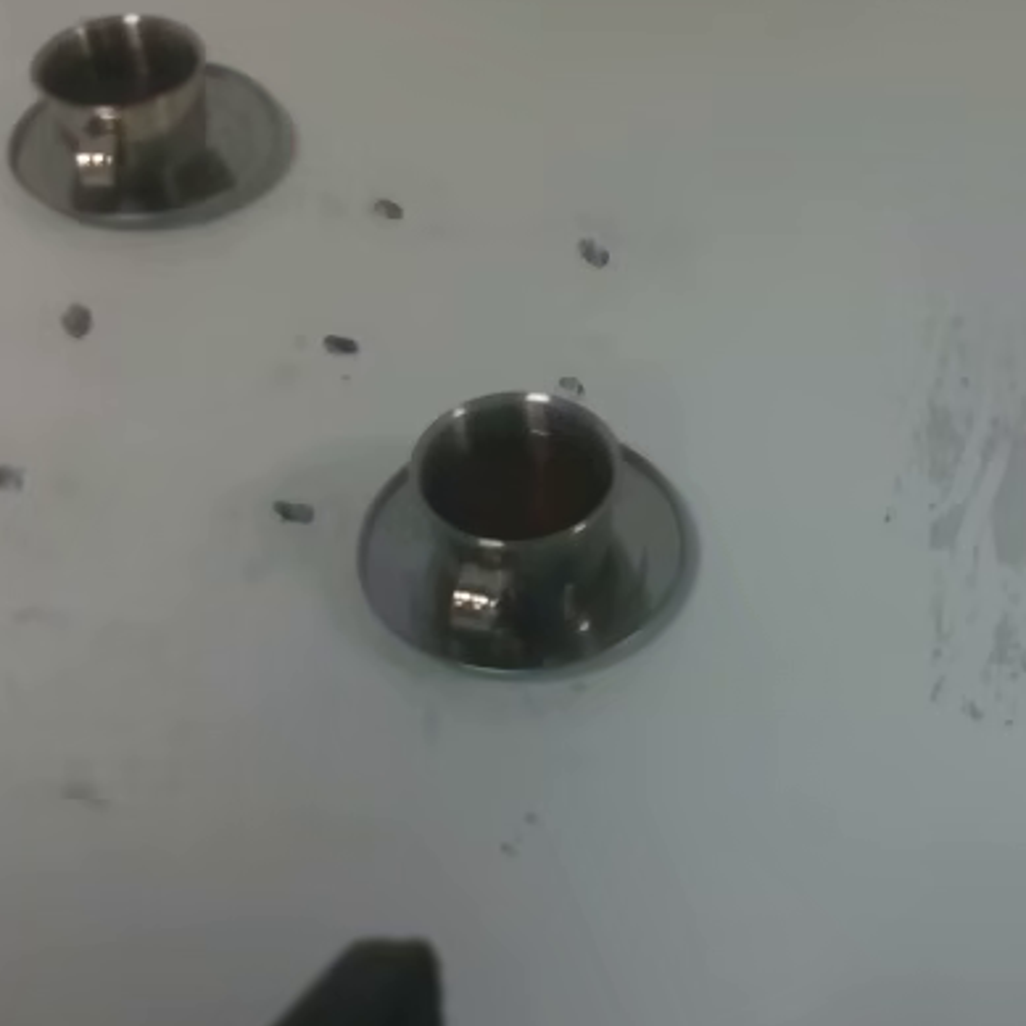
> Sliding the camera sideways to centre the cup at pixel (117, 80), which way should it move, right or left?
left
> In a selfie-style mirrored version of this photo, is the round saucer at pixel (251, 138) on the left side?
no
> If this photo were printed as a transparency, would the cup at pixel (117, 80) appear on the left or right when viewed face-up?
left
